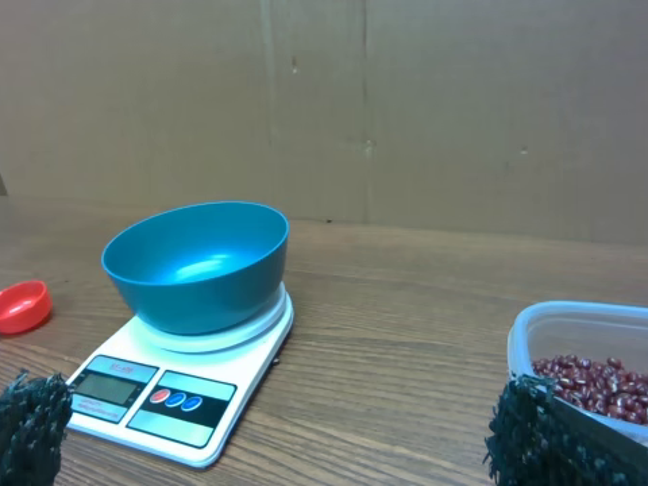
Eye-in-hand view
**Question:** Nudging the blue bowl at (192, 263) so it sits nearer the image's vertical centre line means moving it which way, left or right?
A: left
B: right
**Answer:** B

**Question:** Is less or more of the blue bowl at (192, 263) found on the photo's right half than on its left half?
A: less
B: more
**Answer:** A

